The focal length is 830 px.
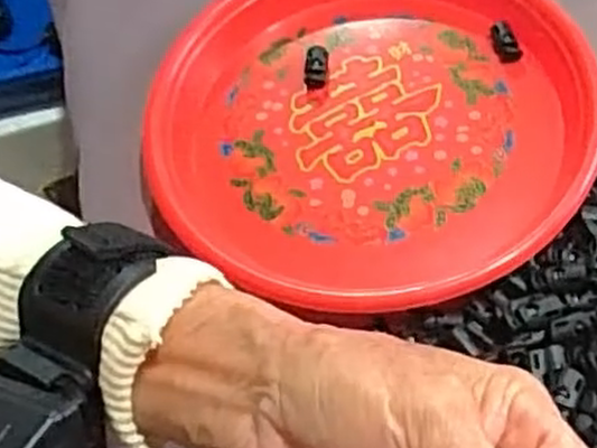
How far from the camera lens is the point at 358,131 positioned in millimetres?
490

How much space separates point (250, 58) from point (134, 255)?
0.886 ft

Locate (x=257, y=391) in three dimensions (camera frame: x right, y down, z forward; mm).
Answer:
(-11, 48, 246)

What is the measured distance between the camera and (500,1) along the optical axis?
0.512 metres

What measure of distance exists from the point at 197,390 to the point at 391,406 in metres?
0.074

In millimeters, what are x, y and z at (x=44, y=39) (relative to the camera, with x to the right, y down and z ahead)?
(-291, -217, 1002)

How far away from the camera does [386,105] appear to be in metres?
0.497

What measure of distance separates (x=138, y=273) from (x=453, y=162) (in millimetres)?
238

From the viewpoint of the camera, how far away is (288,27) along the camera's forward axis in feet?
1.764

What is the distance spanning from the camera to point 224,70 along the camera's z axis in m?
0.515

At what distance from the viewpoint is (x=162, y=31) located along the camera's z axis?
0.556m

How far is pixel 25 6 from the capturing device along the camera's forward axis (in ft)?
3.588

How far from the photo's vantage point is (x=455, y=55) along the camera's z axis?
51.0 cm

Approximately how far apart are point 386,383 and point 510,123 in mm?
295

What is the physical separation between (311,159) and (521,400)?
0.277 meters

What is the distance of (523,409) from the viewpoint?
22.5 cm

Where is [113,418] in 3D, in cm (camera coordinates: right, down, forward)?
(-5.7, 6.2, 27.7)
